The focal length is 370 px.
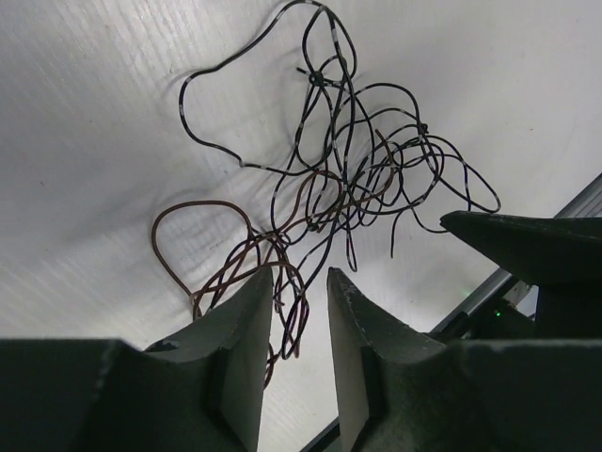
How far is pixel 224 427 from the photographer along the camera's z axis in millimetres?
65

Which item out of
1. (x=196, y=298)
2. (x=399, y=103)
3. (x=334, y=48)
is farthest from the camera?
(x=399, y=103)

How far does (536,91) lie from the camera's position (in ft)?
0.970

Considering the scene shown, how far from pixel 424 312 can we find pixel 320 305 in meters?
0.168

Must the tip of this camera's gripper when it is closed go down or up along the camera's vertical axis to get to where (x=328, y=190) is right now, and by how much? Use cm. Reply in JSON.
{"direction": "up", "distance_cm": 4.1}

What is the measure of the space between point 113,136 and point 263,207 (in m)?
0.075

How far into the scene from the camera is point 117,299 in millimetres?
161

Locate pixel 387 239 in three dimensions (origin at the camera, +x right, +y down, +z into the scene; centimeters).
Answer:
(6.3, 0.4, 26.8)

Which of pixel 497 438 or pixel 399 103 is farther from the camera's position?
pixel 399 103

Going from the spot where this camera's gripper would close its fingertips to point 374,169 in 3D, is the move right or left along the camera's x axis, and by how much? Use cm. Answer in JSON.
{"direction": "right", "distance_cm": 4.6}

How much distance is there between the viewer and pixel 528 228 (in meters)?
0.166

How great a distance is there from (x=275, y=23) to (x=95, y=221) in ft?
0.338

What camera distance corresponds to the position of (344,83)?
0.574ft

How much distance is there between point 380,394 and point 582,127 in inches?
18.71

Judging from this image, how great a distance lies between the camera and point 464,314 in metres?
0.441

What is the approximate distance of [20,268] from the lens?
0.132 metres

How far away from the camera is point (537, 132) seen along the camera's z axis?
1.094 ft

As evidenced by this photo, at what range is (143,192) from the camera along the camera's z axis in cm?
14.5

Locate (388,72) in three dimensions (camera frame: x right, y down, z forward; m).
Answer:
(0.045, -0.083, 0.189)

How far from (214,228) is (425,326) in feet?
0.998

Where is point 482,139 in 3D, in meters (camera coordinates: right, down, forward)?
(0.139, -0.072, 0.279)

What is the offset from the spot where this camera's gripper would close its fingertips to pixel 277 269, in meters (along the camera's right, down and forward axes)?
(-0.011, 0.003, 0.061)

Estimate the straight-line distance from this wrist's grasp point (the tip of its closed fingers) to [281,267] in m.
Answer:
0.062

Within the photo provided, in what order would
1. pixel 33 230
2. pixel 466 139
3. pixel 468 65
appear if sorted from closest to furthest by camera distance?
pixel 33 230, pixel 468 65, pixel 466 139

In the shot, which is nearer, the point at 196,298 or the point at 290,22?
the point at 290,22

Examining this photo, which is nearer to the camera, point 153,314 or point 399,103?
point 153,314

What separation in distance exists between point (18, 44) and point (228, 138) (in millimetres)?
72
